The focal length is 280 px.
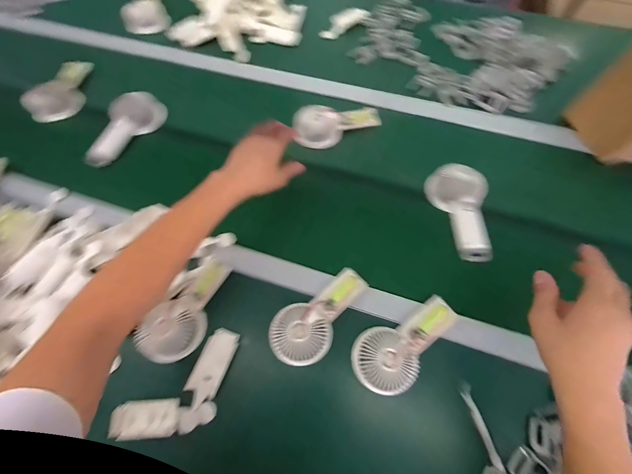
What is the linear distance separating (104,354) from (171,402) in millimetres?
152

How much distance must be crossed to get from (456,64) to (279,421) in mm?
873

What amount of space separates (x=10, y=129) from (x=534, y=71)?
1492mm

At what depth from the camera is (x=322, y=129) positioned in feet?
1.922

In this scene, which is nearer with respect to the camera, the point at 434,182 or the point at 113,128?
the point at 434,182

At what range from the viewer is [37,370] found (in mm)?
264

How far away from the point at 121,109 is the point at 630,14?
2083mm

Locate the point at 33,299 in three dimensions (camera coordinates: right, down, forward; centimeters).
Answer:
(-44.9, 9.9, 45.2)

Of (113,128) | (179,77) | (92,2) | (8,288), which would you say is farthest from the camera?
(92,2)

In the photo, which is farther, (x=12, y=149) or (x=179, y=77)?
(x=12, y=149)

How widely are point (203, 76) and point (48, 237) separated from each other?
555 mm

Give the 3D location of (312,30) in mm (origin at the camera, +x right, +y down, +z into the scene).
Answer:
(-10, -539, 744)

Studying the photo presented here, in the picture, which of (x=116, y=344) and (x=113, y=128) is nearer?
(x=116, y=344)

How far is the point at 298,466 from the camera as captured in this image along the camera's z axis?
506 millimetres

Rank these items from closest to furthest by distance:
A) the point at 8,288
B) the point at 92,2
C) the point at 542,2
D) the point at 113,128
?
the point at 8,288
the point at 113,128
the point at 92,2
the point at 542,2

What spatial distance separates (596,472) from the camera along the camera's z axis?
0.246 metres

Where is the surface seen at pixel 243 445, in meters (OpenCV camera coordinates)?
(-0.131, 0.379, 0.517)

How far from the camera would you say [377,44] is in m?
0.719

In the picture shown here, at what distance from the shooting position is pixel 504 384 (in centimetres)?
52.6

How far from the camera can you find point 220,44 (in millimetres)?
716

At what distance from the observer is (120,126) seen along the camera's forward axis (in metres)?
0.610

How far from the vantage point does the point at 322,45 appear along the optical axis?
0.725 m

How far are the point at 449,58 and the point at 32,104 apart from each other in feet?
3.200
